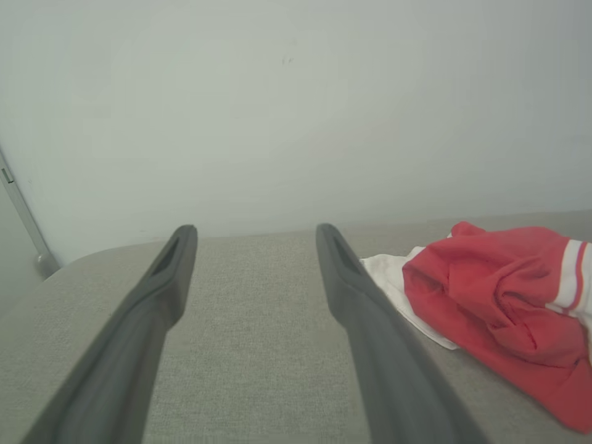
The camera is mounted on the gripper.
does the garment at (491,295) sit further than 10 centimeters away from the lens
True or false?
true

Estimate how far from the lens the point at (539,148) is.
60.7 centimeters

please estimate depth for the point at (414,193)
64.6 centimeters

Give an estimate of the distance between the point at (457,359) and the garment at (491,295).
6.4 centimeters

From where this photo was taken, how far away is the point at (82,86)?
54.2 centimeters

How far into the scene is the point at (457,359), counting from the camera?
24.7 centimeters

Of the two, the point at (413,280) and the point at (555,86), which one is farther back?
the point at (555,86)

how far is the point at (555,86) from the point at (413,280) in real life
54.3 centimeters

